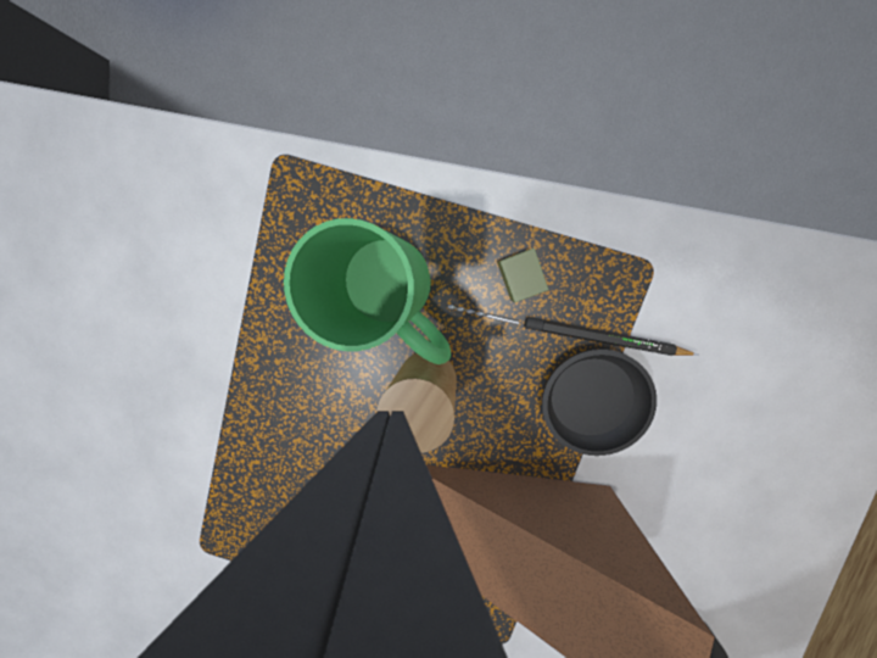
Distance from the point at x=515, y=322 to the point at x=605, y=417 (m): 0.106
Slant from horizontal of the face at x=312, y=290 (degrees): 90
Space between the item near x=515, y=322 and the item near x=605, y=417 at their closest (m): 0.043
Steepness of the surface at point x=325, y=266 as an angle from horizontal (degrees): 90
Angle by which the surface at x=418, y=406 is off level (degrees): 0
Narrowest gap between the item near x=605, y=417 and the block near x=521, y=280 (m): 0.054
